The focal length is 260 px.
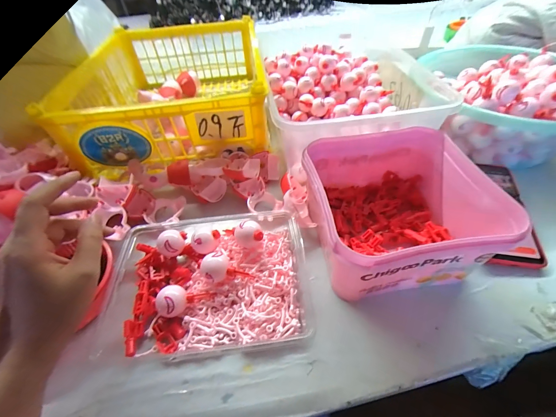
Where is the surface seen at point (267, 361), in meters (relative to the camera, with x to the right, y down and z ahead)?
(-0.011, 0.163, 0.279)

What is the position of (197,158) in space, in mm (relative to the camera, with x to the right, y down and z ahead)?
(-145, -90, 473)

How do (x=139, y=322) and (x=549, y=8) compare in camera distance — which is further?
(x=549, y=8)

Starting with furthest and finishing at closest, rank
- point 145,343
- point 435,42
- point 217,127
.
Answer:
point 435,42 → point 217,127 → point 145,343

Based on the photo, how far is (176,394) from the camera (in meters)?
0.26

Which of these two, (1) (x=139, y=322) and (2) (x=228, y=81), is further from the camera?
(2) (x=228, y=81)

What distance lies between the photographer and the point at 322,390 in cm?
25.9

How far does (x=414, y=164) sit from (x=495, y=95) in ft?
0.53

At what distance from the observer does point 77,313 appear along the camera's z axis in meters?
0.22

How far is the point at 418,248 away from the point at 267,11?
1.33 m

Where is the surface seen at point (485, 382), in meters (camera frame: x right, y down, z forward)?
(0.215, 0.180, 0.272)

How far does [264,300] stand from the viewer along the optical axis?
0.978ft

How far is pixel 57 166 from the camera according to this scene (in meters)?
0.43

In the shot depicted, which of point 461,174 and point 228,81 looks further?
point 228,81

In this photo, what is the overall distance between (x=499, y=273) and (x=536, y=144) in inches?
8.79

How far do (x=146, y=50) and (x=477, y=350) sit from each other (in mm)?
905

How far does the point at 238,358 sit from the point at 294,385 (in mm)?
65

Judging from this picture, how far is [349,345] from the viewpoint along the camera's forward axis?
28.4 cm

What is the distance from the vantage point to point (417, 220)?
0.37 meters

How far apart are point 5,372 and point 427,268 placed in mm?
386

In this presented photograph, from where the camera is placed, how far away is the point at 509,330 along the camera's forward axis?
0.29 m

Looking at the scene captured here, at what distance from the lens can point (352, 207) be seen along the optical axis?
0.39 meters

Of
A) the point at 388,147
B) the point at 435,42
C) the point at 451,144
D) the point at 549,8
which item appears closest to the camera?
the point at 451,144
